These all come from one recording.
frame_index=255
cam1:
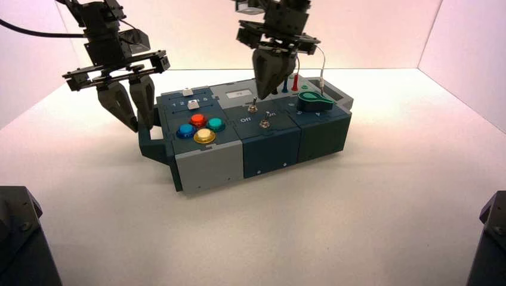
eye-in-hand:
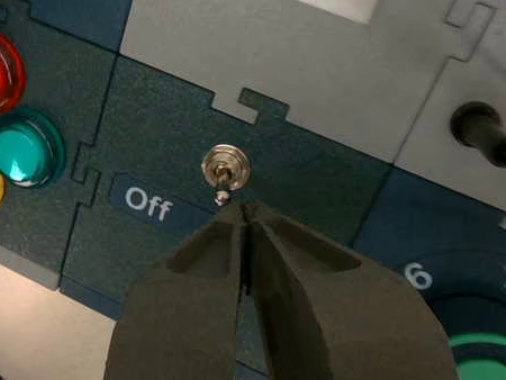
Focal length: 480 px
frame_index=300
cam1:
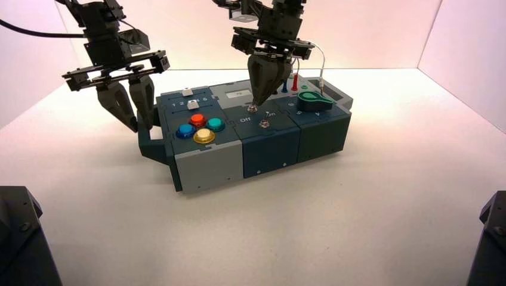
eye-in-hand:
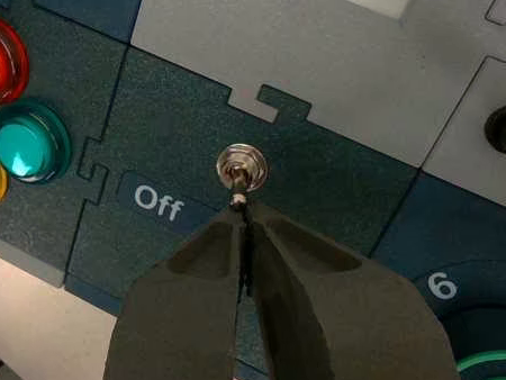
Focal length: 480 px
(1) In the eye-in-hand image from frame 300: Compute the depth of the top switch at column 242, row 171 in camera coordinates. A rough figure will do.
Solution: 16 centimetres
